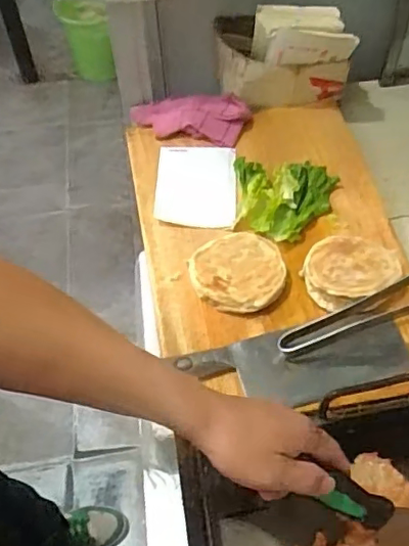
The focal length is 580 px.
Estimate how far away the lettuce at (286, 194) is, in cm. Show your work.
Edge pixels: (237, 181), (339, 181)
True size ≈ 13.8 cm
Apparent size = 339 - 237 = 102 px
Depth = focal length × true size / apparent size = 580 × 13.8 / 102 = 78.5 cm
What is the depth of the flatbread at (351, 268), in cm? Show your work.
Edge pixels: (307, 292), (396, 252)
True size ≈ 12.1 cm
Apparent size = √((396 - 307)² + (292 - 252)²) = 98 px
Depth = focal length × true size / apparent size = 580 × 12.1 / 98 = 71.6 cm
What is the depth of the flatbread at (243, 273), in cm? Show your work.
Edge pixels: (187, 272), (287, 272)
True size ≈ 12.4 cm
Apparent size = 287 - 187 = 100 px
Depth = focal length × true size / apparent size = 580 × 12.4 / 100 = 71.9 cm
